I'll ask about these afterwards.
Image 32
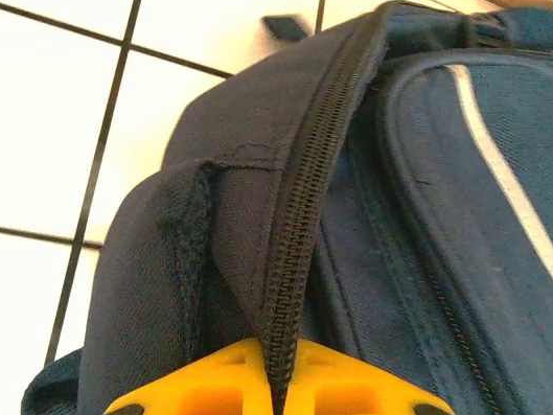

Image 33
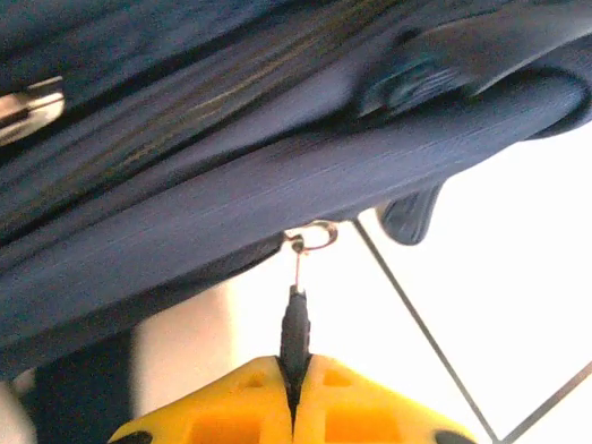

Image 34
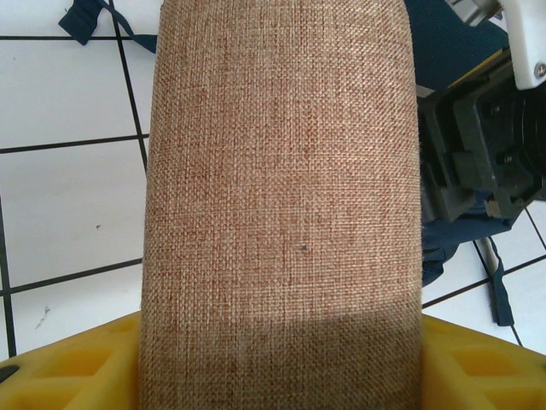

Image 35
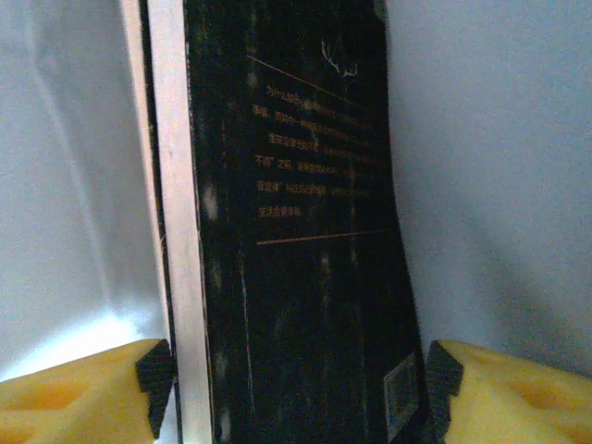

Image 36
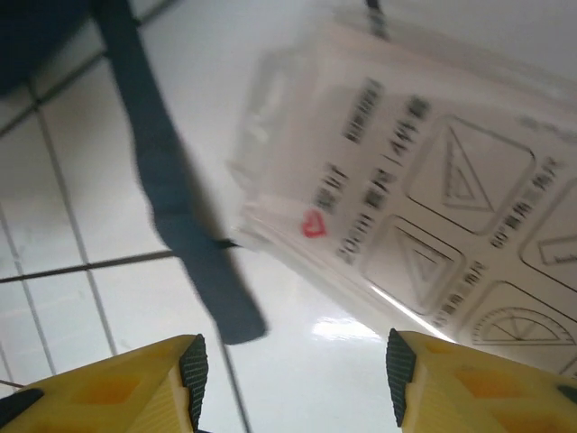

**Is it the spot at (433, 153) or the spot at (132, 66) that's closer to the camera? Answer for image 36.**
the spot at (433, 153)

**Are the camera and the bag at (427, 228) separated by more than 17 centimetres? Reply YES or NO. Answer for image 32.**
NO

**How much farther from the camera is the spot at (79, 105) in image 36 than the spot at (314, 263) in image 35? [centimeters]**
7.6 centimetres

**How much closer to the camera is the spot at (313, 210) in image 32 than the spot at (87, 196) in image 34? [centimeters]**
17.0 centimetres

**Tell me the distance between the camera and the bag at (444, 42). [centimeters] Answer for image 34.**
about 28.7 centimetres

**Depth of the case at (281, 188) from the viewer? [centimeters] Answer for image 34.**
about 6.7 centimetres

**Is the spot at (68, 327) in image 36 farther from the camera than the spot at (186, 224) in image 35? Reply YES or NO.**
YES

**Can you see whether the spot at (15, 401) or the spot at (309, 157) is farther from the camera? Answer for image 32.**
the spot at (15, 401)

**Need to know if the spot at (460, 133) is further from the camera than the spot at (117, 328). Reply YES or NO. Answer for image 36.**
NO

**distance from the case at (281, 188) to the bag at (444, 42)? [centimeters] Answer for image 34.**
about 29.8 centimetres

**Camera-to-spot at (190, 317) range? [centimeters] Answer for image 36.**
about 17.3 centimetres

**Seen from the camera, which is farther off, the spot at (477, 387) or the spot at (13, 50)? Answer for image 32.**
the spot at (13, 50)

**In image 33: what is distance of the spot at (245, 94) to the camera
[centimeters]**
about 7.9 centimetres

